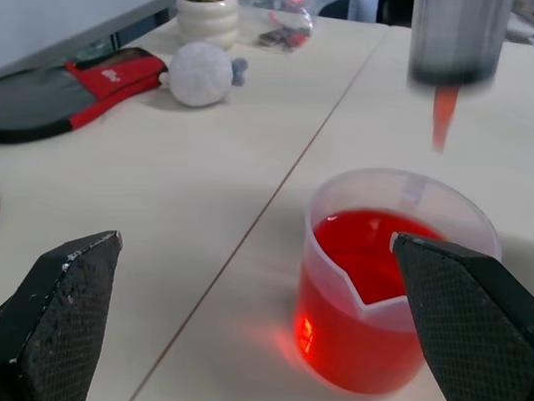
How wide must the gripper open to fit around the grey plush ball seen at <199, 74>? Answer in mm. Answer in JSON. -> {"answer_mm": 75}
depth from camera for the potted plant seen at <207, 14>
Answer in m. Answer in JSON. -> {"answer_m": 0.561}
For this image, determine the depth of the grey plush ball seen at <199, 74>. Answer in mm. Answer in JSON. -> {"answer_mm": 452}
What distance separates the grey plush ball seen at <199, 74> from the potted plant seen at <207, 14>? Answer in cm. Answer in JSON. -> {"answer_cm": 16.7}
